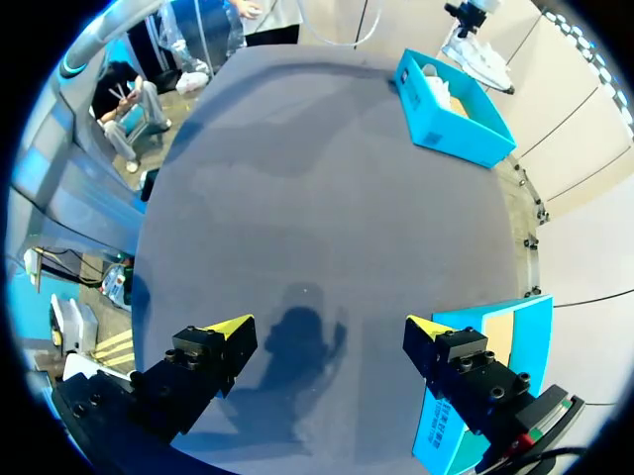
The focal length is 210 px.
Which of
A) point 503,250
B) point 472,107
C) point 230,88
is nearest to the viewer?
point 503,250

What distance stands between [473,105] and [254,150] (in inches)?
29.85

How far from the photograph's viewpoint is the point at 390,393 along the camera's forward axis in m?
0.314

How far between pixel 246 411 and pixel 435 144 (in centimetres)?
73.8

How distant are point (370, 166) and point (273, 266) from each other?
0.289 metres

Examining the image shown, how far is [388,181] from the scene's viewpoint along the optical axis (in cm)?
42.3

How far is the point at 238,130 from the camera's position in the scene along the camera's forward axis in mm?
420

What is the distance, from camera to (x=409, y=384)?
0.321 meters

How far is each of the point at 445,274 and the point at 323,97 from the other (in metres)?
0.544

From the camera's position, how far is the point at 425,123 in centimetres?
39.8

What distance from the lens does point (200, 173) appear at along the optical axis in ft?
1.249

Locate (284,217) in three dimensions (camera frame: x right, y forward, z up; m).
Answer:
(-0.085, 0.377, 0.049)

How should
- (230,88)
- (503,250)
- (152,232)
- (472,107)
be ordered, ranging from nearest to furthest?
(152,232)
(503,250)
(230,88)
(472,107)

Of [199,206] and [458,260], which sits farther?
[458,260]

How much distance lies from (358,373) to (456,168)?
544mm

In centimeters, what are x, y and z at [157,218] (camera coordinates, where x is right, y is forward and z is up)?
(-38.8, 34.3, 5.6)

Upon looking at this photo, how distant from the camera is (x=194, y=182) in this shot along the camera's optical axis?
374 millimetres

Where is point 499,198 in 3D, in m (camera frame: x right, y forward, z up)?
(0.510, 0.469, 0.137)

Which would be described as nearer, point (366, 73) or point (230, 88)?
point (230, 88)

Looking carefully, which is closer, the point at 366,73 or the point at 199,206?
the point at 199,206

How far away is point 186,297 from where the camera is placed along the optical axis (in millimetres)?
316

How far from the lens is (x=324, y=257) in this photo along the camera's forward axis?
1.203 ft

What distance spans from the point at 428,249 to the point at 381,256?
10.6 cm
